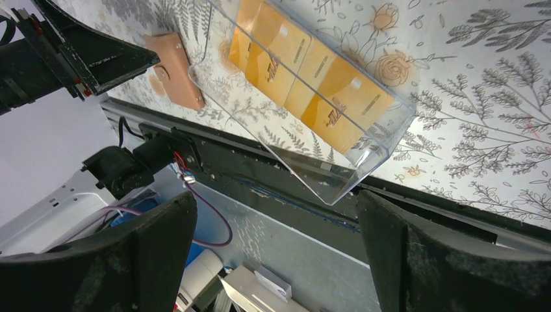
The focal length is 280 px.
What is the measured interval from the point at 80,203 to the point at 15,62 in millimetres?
243

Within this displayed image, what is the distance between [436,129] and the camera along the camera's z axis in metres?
0.225

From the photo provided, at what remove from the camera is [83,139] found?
73.0 centimetres

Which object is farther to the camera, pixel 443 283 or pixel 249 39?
pixel 249 39

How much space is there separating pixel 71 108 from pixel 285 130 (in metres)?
0.636

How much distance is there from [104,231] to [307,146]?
0.262 metres

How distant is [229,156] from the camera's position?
45.8 centimetres

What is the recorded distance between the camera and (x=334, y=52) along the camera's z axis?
0.238m

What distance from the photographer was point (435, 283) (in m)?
0.074

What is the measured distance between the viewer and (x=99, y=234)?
85 millimetres

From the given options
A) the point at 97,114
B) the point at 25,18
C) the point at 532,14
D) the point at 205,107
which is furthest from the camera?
the point at 97,114

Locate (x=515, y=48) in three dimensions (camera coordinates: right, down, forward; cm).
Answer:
(14.4, -6.7, 16.9)

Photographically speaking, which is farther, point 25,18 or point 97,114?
point 97,114

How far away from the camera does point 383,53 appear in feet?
0.719

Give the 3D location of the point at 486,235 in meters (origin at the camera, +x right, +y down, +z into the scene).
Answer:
(0.188, 0.069, 0.251)

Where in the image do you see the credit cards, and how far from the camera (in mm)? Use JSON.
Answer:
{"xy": [312, 72], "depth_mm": 259}

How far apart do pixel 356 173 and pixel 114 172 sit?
395mm

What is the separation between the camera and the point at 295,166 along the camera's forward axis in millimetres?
368
